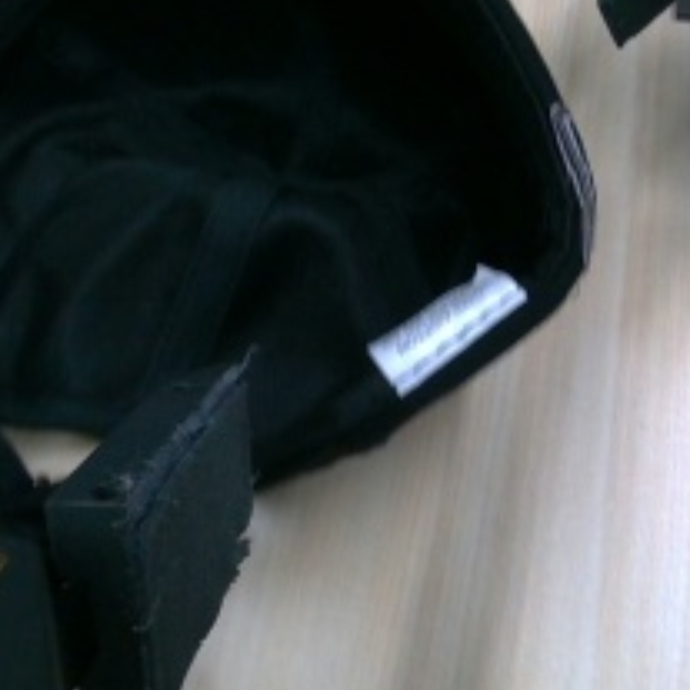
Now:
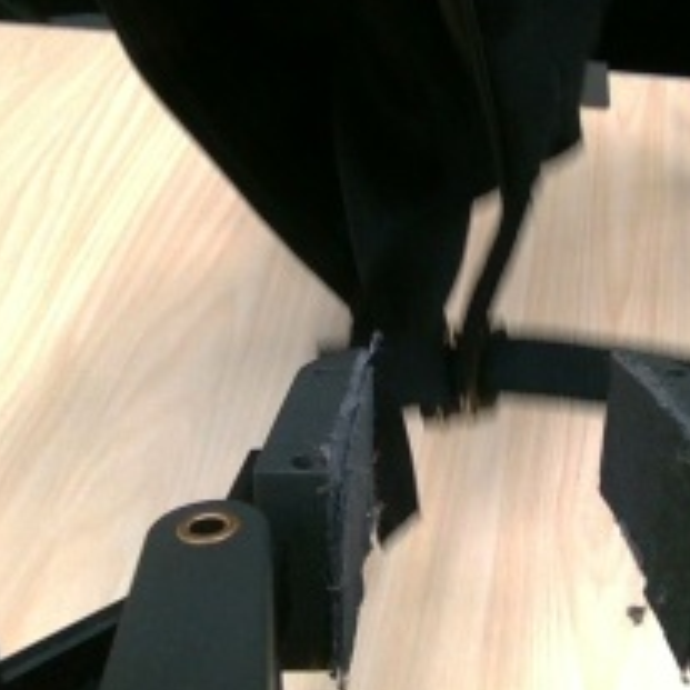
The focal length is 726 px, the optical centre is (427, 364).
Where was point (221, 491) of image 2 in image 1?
hidden
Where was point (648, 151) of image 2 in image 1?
out of view
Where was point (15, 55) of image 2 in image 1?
out of view
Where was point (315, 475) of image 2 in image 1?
on the gripper
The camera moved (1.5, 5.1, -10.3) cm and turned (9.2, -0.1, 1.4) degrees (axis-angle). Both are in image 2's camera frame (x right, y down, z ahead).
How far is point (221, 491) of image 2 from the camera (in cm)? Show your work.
Same point in image 1: hidden, so can't triangulate
Estimated depth ≈ 26.4 cm
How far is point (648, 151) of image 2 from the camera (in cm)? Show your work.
Same point in image 1: out of view, so can't triangulate
Estimated depth ≈ 39.1 cm
